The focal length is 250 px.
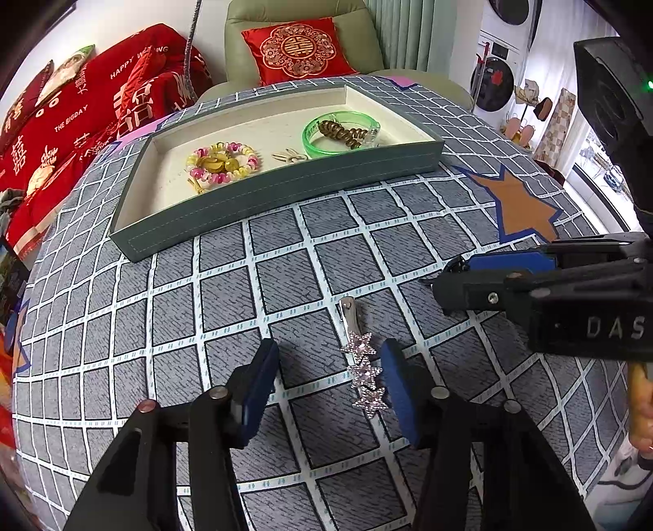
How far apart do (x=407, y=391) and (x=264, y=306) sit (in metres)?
0.091

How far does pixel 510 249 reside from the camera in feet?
0.530

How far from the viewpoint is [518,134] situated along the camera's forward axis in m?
1.423

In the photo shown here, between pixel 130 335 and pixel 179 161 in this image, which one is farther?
pixel 179 161

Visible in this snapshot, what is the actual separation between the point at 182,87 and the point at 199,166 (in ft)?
2.701

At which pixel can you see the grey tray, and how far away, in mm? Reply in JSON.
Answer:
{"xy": [265, 191], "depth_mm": 163}

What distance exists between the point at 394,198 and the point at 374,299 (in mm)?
91

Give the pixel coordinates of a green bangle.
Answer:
(340, 133)

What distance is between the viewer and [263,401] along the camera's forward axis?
8.4cm

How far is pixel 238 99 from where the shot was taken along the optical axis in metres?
0.358

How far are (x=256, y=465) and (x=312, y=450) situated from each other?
0.095ft

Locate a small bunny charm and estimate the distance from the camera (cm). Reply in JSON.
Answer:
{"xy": [287, 157], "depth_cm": 21.4}

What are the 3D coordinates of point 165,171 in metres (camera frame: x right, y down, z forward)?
(-0.185, -0.122, 0.222)

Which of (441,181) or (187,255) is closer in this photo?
(187,255)

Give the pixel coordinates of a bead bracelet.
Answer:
[222,161]

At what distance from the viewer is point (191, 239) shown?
16.7 cm

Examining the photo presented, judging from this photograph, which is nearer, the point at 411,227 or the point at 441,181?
the point at 411,227

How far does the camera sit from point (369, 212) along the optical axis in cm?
17.6

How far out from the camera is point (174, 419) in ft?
0.206

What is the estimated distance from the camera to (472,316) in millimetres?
133

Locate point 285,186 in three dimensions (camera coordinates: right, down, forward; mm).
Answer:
(-31, -65, 167)
